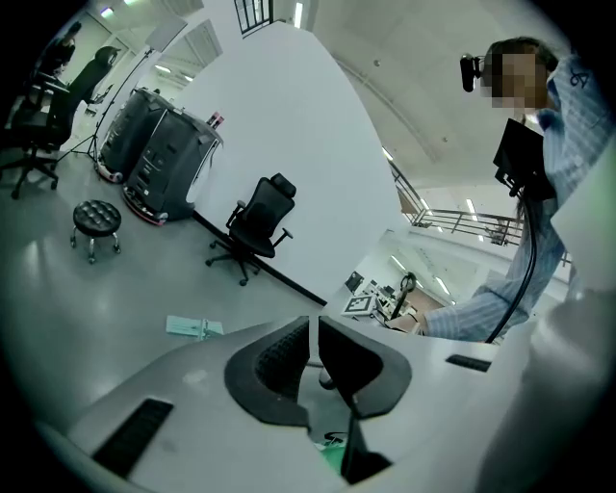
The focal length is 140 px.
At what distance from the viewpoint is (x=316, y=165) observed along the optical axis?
1.735 metres

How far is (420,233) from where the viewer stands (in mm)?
3470

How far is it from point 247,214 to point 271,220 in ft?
0.972

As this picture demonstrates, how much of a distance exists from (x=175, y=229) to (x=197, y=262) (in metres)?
0.511

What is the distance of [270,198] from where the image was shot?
1.658 meters

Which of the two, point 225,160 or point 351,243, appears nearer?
point 225,160

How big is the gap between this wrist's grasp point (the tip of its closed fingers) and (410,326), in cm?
19.8

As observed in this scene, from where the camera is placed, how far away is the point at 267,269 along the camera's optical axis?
6.488 ft

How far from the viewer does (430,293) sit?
18.335ft

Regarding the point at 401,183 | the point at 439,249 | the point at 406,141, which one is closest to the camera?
the point at 439,249

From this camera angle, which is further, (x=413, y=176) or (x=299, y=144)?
(x=413, y=176)

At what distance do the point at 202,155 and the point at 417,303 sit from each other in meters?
9.003

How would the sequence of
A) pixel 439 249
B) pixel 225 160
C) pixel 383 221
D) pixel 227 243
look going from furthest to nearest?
pixel 439 249 → pixel 383 221 → pixel 227 243 → pixel 225 160

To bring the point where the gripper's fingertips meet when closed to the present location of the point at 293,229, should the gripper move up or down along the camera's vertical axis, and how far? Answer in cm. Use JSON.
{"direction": "up", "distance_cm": 27.4}

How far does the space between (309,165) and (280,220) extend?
80.2 centimetres

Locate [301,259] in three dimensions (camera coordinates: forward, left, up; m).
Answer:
(2.052, 0.118, -0.191)

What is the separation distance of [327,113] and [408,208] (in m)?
3.843

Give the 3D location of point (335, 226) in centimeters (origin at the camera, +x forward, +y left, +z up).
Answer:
(201.6, -35.8, 27.3)

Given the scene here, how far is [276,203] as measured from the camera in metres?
1.708

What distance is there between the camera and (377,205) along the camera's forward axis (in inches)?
80.29

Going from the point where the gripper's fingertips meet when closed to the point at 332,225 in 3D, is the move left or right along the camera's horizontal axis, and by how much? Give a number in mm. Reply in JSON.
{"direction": "right", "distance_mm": 307}

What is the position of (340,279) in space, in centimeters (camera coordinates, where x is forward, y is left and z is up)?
(225.8, -48.2, -53.8)

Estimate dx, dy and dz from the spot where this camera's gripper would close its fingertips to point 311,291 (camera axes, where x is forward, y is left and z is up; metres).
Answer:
(2.104, -0.013, -0.655)

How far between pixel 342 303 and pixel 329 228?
197.4cm

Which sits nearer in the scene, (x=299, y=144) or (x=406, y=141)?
(x=299, y=144)

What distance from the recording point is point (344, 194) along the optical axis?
6.270 ft

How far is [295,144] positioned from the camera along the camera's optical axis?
161.7cm
